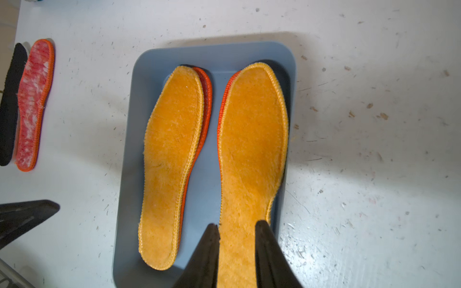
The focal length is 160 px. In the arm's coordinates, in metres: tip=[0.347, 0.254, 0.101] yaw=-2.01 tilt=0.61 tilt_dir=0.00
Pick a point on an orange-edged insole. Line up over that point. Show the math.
Orange-edged insole: at (253, 117)
Going straight down, the gripper lands at: (254, 202)
Offset right in the picture: about 0.000 m
Offset up in the picture: about 0.077 m
Picture right, in the arm's axes = (cos(yaw), sin(yaw)) = (cos(-2.01), sin(-2.01)) = (-0.425, -0.905)
Picture up, in the arm's axes = (-sin(yaw), cos(yaw)) = (0.905, -0.425)
Move = offset right * picture right + offset up * picture up = 0.000 * (-0.425, -0.905) + 0.077 * (0.905, -0.425) = (0.070, -0.033) m
Goal = tip + move = (0.347, 0.254) + (0.070, -0.033) = (0.417, 0.221) m
Distance to move = sqrt(0.070^2 + (-0.033)^2) = 0.077 m
Lined up before the move (within 0.02 m)? 0.077 >= 0.02, so no
